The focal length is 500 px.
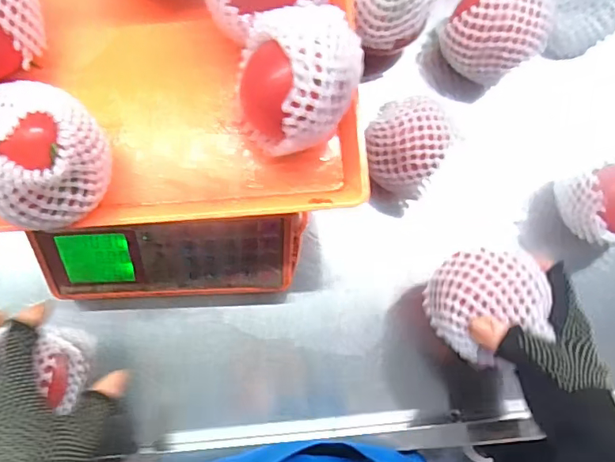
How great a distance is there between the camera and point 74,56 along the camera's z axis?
350 mm

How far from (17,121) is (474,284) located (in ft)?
1.024

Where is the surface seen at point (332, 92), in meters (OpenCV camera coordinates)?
(0.013, -0.080, 0.298)

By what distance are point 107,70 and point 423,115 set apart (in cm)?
24.7

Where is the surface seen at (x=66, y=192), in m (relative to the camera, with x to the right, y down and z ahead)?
(-0.149, -0.024, 0.292)

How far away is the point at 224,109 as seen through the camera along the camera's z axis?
352mm

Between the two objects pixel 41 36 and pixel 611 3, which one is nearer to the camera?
pixel 41 36

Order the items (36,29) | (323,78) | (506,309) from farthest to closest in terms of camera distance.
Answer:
(506,309) > (36,29) > (323,78)

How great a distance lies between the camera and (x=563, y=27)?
1.615ft

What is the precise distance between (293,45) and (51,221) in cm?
18.0

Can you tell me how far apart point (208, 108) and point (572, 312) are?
0.989 feet

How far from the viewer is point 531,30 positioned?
0.448 metres

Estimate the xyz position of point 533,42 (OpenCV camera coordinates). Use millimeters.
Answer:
(185, -156, 452)

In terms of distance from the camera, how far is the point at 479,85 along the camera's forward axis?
50.0cm

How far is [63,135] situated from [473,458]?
125.5 centimetres

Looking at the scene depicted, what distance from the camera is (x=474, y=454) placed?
1.225 meters

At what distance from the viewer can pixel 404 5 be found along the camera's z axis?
425 millimetres

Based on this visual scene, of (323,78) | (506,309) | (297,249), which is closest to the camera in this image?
(323,78)

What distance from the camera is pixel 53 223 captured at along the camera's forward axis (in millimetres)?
299

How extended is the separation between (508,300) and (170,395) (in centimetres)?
29.3

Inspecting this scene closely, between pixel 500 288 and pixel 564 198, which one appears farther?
pixel 564 198

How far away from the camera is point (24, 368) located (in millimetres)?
306

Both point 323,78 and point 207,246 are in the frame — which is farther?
point 207,246
